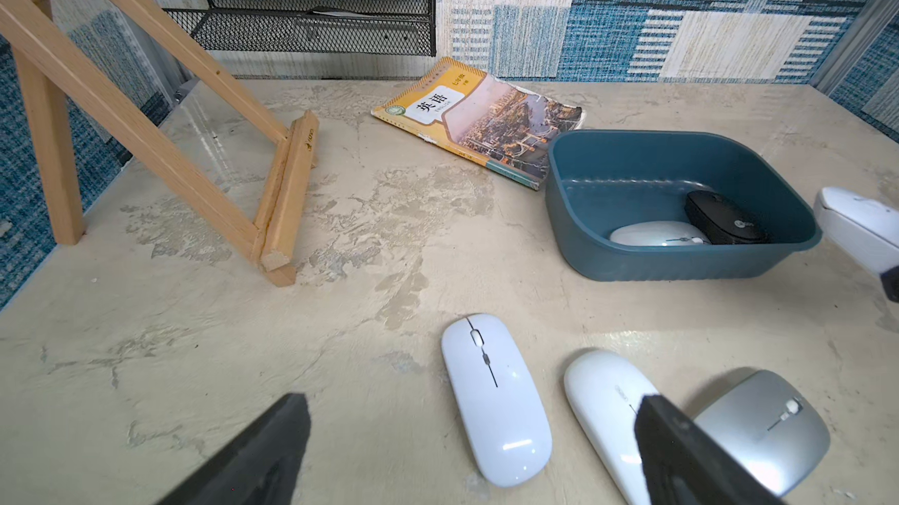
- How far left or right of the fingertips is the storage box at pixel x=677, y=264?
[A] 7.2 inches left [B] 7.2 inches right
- [B]
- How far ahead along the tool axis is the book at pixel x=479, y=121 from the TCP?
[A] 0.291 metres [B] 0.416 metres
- [B]
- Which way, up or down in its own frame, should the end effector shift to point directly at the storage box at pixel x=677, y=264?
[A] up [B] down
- [B]
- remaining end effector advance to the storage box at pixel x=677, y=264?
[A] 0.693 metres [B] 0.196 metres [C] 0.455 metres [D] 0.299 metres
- [B]
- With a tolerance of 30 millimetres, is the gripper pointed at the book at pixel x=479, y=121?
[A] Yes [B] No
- [A]
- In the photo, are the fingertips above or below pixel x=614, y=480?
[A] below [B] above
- [B]
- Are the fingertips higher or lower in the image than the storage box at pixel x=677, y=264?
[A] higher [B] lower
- [B]
